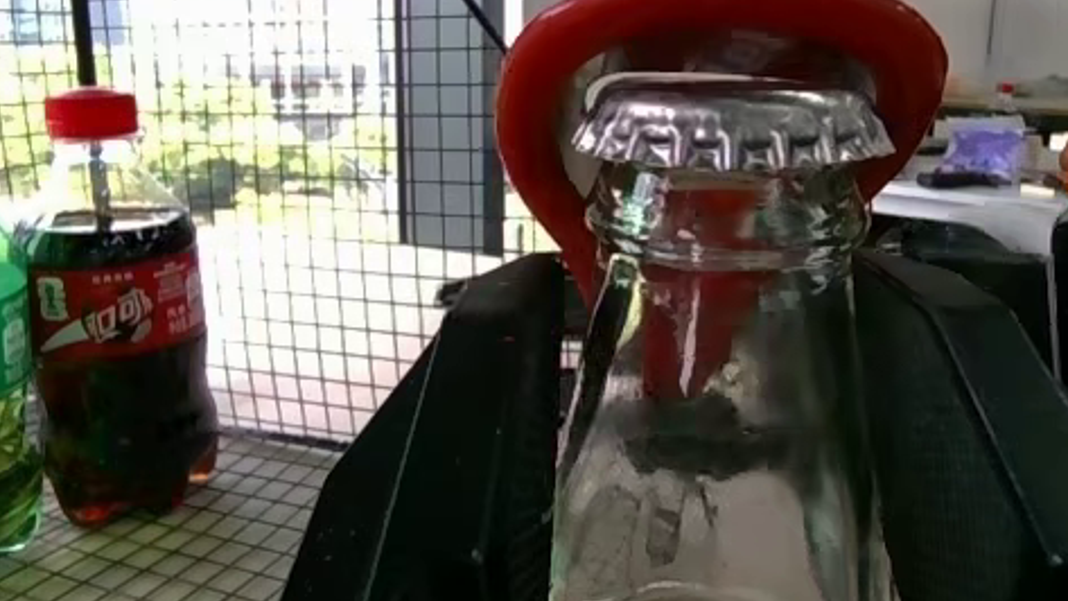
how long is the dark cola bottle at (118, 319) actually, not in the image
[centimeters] I make the dark cola bottle at (118, 319) about 15.5cm.
